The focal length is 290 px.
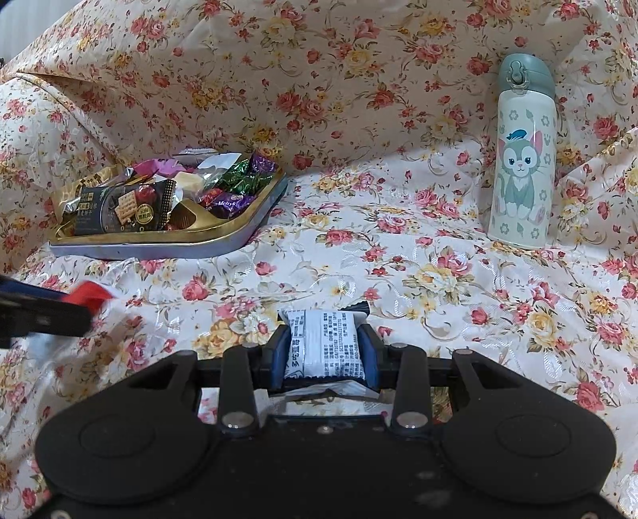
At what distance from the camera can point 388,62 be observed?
251 millimetres

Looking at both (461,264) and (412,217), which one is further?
(412,217)

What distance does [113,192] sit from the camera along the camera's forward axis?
0.238 metres

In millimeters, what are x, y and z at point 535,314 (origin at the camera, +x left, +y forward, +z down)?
(-140, 162, 36)

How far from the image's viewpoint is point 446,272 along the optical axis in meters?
0.206

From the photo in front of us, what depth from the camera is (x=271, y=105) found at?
314 millimetres

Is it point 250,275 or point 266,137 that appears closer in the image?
point 250,275

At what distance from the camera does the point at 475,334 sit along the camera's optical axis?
0.520 feet

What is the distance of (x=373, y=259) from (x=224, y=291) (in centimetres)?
11.3

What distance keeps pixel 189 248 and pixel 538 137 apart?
0.316m

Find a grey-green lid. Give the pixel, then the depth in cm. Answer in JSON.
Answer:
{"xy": [536, 74], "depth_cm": 18.3}

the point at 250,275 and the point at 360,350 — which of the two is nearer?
the point at 360,350

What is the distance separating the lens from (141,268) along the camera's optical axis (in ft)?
0.716

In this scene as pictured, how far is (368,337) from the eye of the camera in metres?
0.117

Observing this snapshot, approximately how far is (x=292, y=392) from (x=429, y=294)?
0.378ft

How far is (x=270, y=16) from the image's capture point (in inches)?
8.80

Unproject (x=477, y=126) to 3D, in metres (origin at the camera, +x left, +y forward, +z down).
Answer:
(-0.171, 0.282, -0.153)

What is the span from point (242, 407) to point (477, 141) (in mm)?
341
